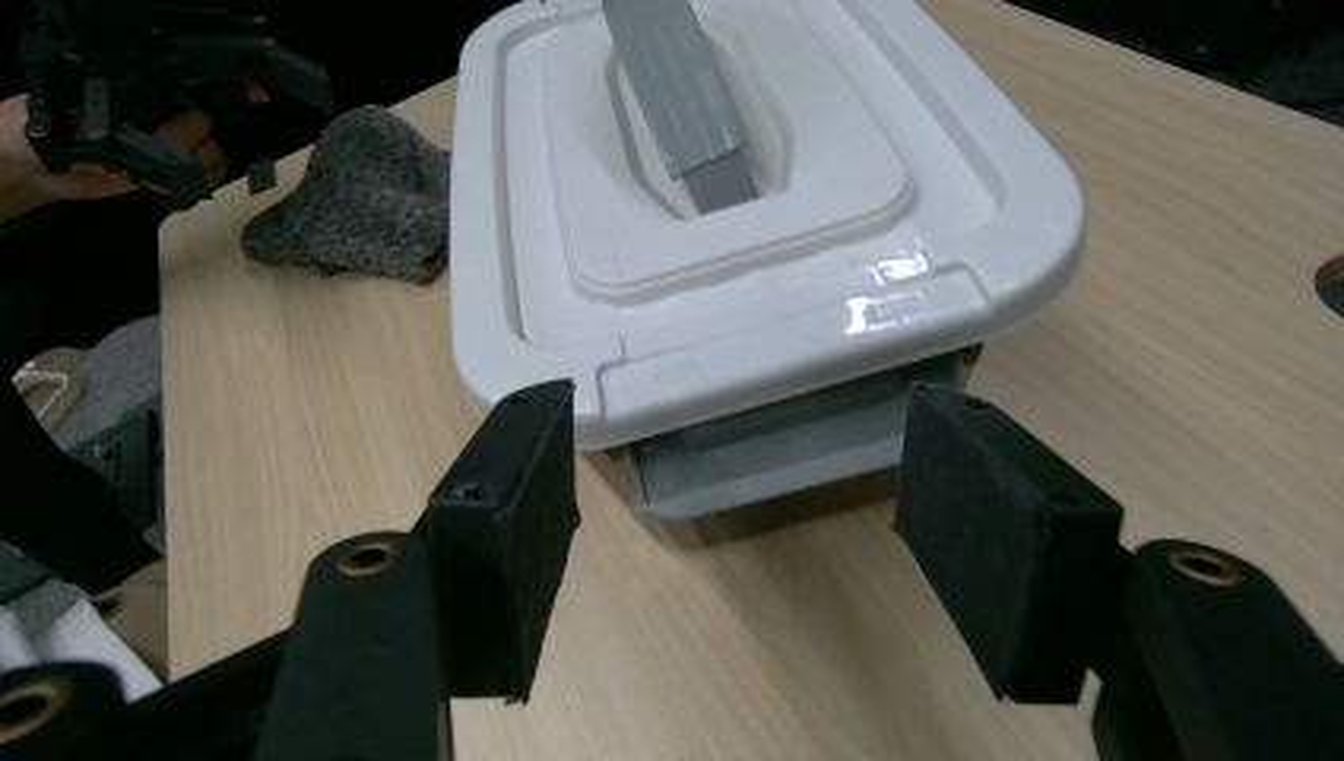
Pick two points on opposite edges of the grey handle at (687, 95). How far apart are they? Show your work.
Actual span ≈ 2.6 cm
Endpoints: (645, 113), (724, 81)
Apparent span = sqrt((724 - 645)^2 + (113 - 81)^2) = 85 px
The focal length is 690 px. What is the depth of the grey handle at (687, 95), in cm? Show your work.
Depth = focal length * actual span / apparent span = 690 * 2.6 / 85 = 21.1 cm
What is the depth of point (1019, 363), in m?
0.30
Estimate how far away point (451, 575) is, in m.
0.07
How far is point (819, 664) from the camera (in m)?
0.24
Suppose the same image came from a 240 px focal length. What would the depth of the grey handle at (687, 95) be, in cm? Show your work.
Depth = focal length * actual span / apparent span = 240 * 2.6 / 85 = 7.3 cm
